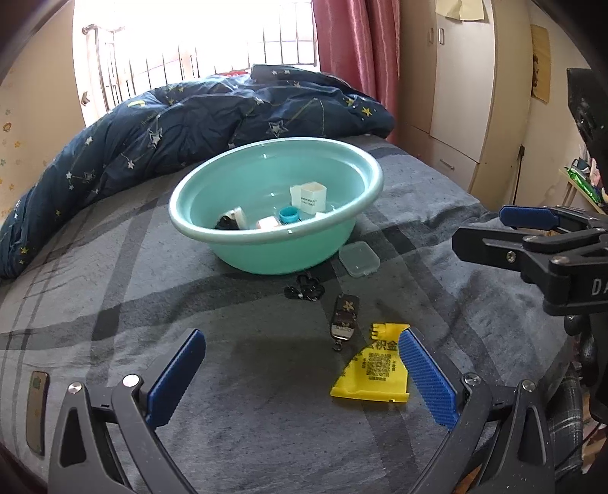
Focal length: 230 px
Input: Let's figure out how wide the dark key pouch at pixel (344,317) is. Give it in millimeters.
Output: Measured across, the dark key pouch at pixel (344,317) comes to 24 millimeters.
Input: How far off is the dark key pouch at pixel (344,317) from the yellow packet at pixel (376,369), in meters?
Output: From the yellow packet at pixel (376,369) to the dark key pouch at pixel (344,317) it is 0.058 meters.
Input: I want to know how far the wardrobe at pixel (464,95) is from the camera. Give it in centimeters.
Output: The wardrobe at pixel (464,95) appears at a camera distance of 64.1 centimeters.
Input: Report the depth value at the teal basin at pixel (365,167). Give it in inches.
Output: The teal basin at pixel (365,167) has a depth from the camera of 11.1 inches.
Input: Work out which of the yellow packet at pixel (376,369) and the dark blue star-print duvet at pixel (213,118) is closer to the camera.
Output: Between the dark blue star-print duvet at pixel (213,118) and the yellow packet at pixel (376,369), the nearer to the camera turns out to be the yellow packet.
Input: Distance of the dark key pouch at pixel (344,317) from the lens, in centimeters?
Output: Relative to the camera, the dark key pouch at pixel (344,317) sits at a depth of 21.5 centimeters.
